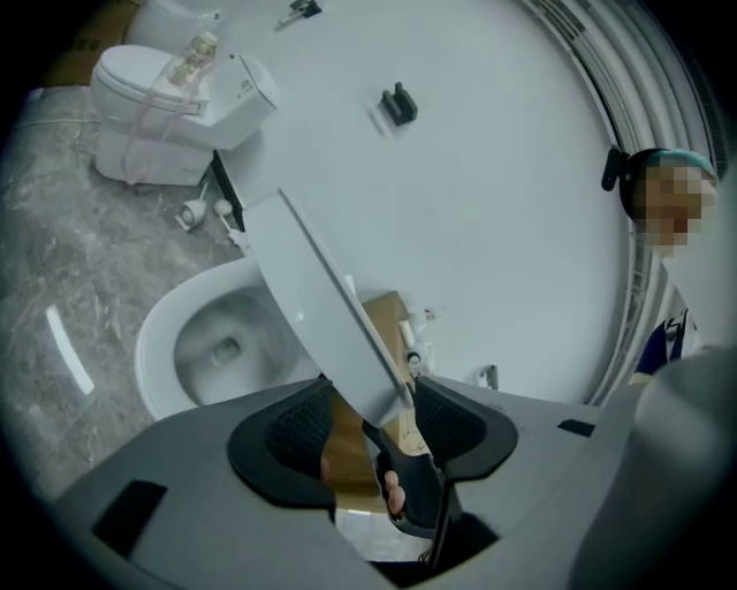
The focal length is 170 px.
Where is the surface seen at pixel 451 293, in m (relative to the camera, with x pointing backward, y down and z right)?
(-0.891, -0.003, 0.424)

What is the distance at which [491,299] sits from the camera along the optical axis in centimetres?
87.5

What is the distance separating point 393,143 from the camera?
0.648 m

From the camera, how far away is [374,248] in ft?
2.782

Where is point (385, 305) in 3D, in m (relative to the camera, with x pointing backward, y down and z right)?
(-0.796, 0.056, 0.055)

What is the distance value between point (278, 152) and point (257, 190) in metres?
0.237

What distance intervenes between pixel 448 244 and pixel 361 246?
0.433 m

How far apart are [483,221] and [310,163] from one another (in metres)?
0.894

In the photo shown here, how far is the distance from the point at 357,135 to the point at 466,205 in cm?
61.3

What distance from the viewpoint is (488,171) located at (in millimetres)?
634

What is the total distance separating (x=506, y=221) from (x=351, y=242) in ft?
2.599

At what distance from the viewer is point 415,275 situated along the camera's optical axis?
87.8 centimetres

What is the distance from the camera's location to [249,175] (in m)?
0.747

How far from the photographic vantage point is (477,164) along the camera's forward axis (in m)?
0.631

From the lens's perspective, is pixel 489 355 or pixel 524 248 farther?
pixel 489 355

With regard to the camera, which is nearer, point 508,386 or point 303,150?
point 303,150

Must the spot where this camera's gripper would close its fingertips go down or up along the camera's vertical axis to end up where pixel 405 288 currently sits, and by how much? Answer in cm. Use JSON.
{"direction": "up", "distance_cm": 8.1}

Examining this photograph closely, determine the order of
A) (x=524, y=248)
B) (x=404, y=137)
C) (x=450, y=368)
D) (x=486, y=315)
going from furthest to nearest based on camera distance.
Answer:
(x=450, y=368), (x=486, y=315), (x=524, y=248), (x=404, y=137)

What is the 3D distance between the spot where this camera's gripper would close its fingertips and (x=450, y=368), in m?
1.195

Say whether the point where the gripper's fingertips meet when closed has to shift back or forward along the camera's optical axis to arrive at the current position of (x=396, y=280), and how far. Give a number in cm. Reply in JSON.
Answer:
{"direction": "forward", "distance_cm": 78.7}

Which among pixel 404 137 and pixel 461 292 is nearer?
pixel 404 137

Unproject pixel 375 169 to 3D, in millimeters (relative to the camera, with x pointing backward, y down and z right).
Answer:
(-704, -572, 12)

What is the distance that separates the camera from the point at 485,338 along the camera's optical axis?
97.3cm

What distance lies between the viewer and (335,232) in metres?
0.838

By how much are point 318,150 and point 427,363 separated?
1.096 meters

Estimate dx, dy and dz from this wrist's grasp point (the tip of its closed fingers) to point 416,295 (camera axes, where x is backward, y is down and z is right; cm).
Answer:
(-80.7, -4.4, 22.3)

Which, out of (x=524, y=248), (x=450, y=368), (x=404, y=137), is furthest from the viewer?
(x=450, y=368)
